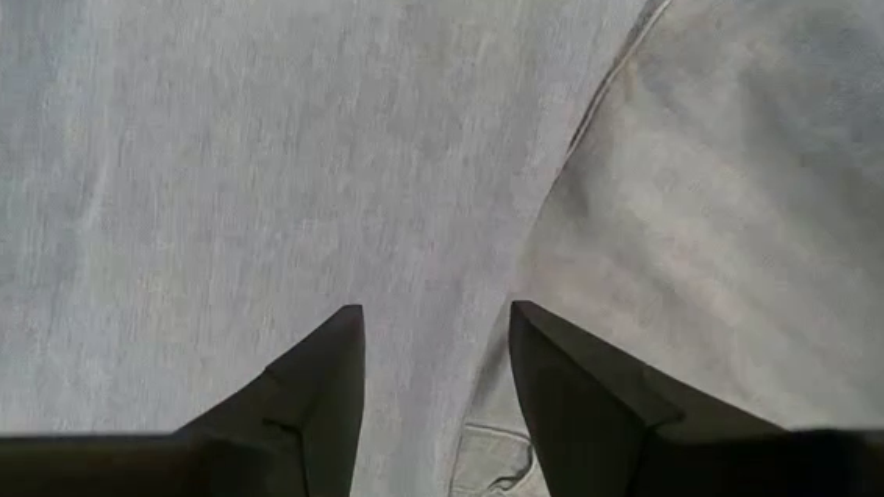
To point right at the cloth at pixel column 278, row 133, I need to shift 0.060 m left and 0.025 m up.
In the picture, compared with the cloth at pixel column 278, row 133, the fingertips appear lower.
